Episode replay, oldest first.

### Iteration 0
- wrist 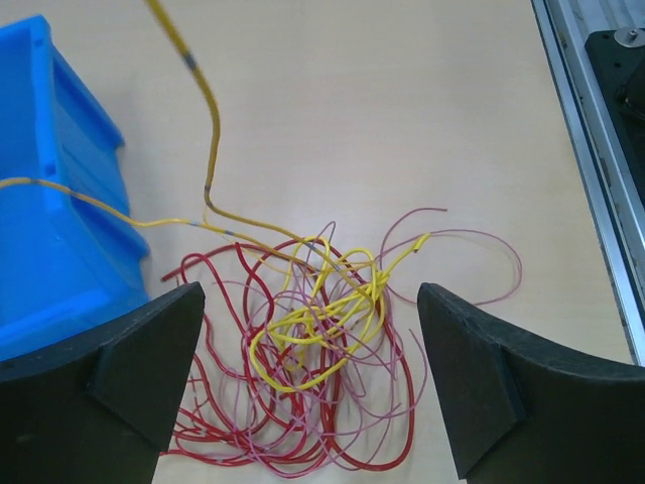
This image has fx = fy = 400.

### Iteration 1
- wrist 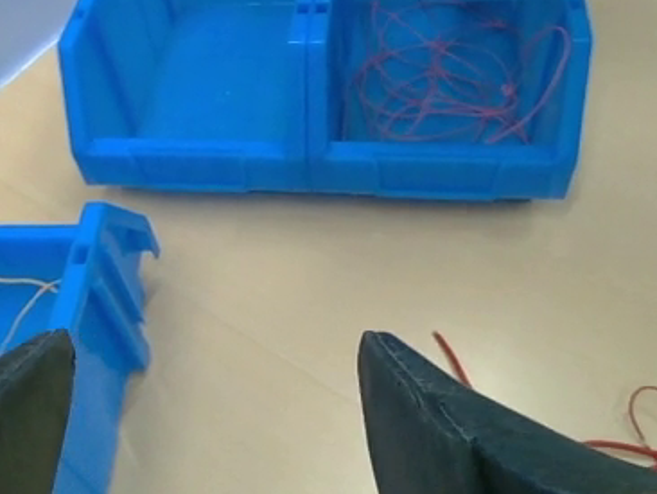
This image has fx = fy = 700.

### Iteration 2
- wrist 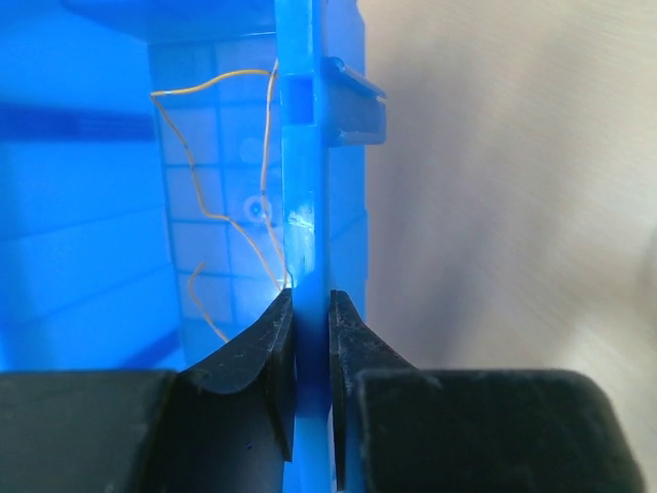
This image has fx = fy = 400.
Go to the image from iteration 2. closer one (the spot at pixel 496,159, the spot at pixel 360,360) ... the spot at pixel 360,360
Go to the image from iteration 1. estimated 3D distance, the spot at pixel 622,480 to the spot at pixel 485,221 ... 15 inches
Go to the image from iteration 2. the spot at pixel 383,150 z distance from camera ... 10 inches
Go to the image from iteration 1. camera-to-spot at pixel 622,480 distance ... 3 inches
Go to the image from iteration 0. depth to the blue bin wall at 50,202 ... 9 inches
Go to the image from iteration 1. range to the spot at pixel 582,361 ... 16 inches
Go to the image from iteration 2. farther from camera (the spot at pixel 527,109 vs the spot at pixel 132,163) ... the spot at pixel 132,163
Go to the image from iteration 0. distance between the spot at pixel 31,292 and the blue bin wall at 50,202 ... 6 inches
